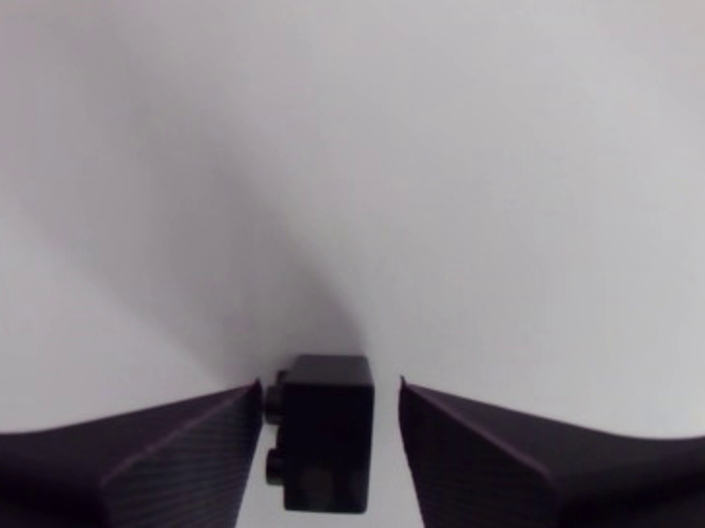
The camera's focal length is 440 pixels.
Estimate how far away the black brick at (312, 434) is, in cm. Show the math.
Actual span ≈ 2.1 cm
Opposite edges: (276, 434), (371, 434)
Span in the image = 371 - 276 = 95 px
Distance from the camera = focal length · actual span / span in the image = 440 · 2.1 / 95 = 9.7 cm
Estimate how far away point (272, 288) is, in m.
0.121
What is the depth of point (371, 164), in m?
0.120
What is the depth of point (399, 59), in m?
0.119
